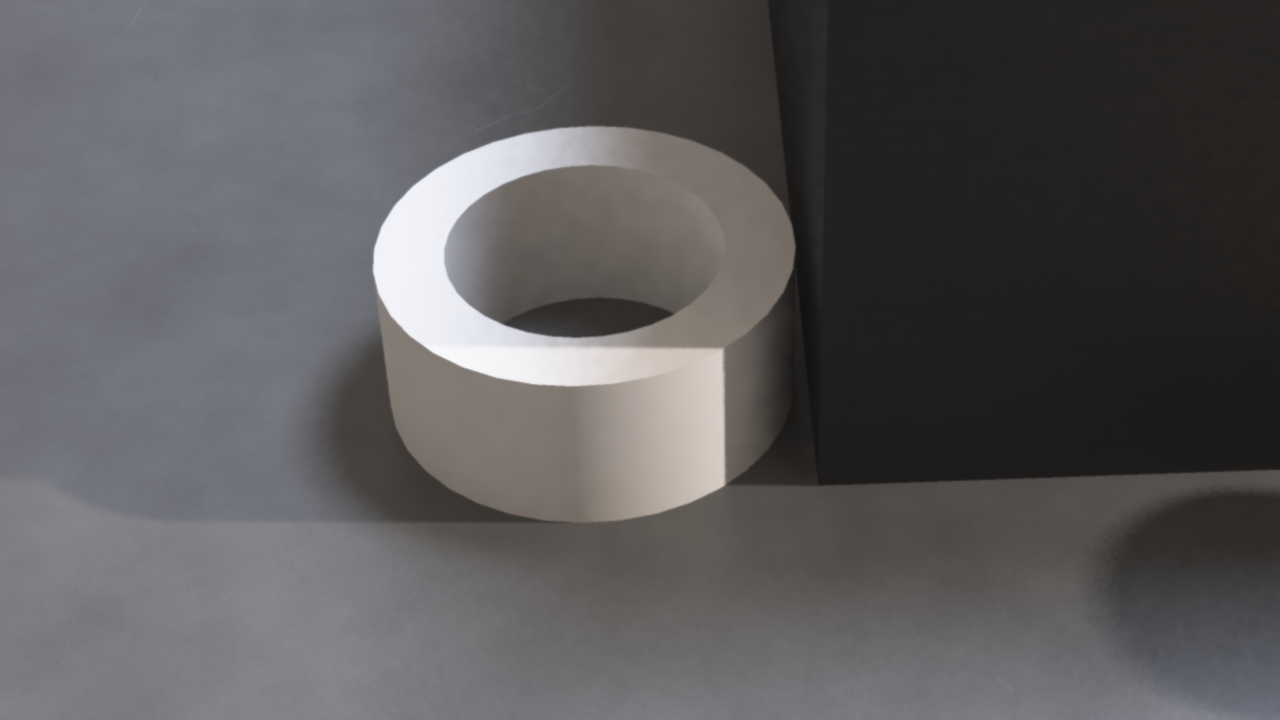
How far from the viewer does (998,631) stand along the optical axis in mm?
620

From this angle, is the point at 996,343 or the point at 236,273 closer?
the point at 996,343

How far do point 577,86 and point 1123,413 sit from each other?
244 mm

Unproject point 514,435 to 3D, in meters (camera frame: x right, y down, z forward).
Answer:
(-0.032, 0.020, 0.639)

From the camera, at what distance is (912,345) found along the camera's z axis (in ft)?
2.072

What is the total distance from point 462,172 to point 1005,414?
0.168 m

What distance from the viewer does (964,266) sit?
61.5cm

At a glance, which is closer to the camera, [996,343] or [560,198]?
[996,343]

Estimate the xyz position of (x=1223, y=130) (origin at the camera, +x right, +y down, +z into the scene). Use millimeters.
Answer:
(139, -55, 590)

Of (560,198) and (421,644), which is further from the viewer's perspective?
(560,198)

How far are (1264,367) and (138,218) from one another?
1.128 ft

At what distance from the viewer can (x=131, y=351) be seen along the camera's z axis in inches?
28.16

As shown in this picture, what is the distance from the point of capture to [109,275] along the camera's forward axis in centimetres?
74.3

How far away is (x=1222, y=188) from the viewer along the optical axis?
601mm

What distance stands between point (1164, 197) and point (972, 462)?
3.77 inches

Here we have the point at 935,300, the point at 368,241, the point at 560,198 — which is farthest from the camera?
the point at 368,241

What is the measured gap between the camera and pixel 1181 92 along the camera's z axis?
0.582 metres

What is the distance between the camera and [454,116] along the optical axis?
2.628 ft

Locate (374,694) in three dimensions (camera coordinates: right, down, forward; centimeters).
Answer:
(-6.6, 8.3, 61.1)

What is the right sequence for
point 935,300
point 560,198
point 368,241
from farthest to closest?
point 368,241, point 560,198, point 935,300

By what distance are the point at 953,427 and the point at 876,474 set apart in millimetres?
25

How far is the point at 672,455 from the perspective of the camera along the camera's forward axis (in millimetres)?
646

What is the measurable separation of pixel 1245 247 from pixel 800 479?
13.3 centimetres
